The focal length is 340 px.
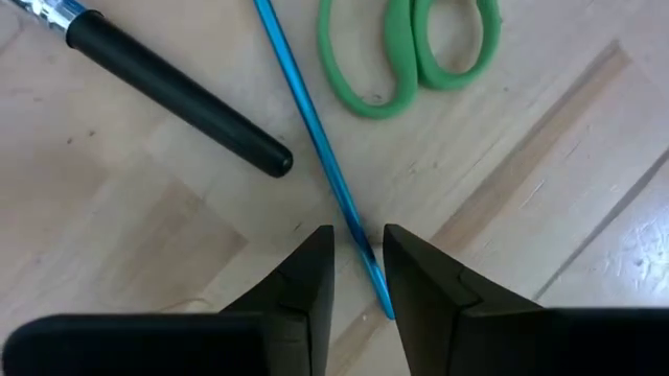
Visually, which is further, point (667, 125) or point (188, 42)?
point (667, 125)

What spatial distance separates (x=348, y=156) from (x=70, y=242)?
86 millimetres

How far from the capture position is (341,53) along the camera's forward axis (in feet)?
0.342

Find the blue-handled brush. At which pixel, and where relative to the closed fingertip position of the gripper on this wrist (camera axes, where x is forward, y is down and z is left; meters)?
(319, 147), offset (-0.006, -0.031, 0.014)

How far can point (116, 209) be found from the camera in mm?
100

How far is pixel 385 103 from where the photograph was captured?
10.6 cm

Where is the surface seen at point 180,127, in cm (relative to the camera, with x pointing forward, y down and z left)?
(10.0, -1.8, 4.4)

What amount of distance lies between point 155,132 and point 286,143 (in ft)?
0.126

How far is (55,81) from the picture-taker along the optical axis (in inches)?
3.74

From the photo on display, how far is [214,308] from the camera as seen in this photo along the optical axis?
0.106 m

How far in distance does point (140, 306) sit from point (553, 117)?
0.146 m

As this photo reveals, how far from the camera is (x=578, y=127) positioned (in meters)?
0.116

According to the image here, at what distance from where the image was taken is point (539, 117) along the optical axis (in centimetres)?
11.4

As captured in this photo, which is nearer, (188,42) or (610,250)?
(188,42)

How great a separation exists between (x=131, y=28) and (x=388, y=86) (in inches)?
3.02

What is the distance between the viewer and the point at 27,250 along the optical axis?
0.098 metres

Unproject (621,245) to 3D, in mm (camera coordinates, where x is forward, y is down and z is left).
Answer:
(122, 21, -105)
